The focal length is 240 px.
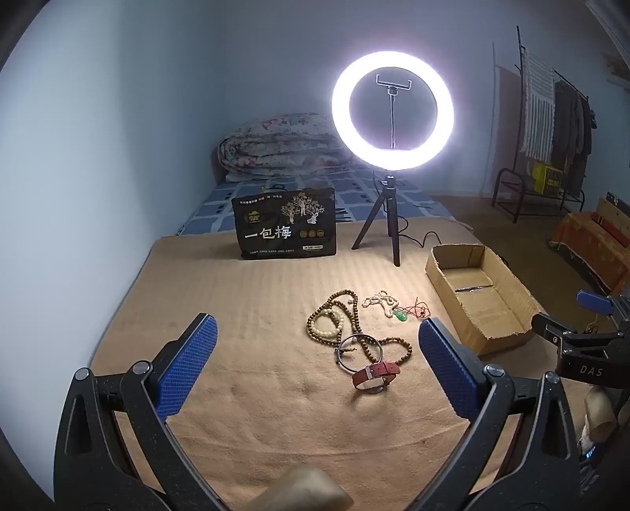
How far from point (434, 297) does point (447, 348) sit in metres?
0.410

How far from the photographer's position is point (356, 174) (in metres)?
1.250

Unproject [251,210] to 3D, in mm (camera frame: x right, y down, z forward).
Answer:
(-144, -84, 536)

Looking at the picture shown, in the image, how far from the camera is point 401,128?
0.434 metres

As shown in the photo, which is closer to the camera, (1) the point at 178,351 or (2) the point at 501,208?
(1) the point at 178,351

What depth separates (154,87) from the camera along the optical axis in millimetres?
508

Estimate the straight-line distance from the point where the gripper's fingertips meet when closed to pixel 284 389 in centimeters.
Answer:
23.7

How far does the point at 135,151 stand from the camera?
487mm

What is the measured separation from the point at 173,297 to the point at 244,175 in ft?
2.842

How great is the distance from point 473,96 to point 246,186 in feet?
6.407

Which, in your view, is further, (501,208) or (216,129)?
(501,208)

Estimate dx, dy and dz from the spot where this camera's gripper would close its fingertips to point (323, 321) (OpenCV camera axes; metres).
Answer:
(0.014, 0.093, 0.279)

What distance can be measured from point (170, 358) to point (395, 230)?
529 millimetres

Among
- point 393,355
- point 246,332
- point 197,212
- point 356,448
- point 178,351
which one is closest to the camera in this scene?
point 178,351

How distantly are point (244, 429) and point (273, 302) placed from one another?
24.9 cm

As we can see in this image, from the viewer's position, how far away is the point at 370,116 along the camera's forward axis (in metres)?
0.431

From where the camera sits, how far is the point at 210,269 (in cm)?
53.7

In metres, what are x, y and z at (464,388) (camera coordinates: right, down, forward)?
(0.051, 0.048, 0.062)

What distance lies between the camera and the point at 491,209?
5.460 feet

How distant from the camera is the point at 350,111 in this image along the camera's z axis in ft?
1.404

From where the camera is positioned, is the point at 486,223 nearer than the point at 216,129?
No

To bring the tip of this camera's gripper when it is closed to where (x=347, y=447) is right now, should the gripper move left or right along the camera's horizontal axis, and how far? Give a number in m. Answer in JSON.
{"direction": "right", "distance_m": 0.040}

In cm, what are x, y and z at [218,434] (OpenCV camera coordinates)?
(-12.7, 24.6, 22.9)

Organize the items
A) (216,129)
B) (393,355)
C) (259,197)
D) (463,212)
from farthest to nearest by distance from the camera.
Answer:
(463,212) → (216,129) → (259,197) → (393,355)

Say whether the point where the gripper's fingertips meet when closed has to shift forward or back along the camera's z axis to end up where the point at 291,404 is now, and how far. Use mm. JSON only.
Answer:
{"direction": "forward", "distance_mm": 146}

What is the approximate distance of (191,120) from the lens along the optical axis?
820 mm

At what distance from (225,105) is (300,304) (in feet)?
4.525
